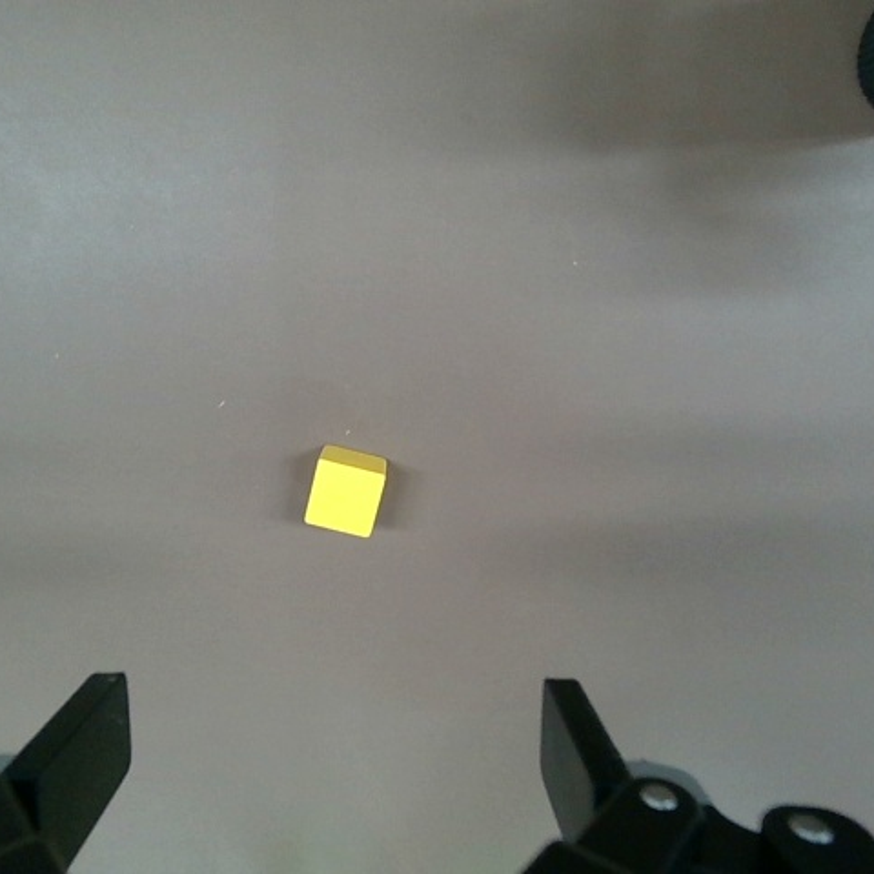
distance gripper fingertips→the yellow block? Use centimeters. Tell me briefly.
roughly 34.5 cm

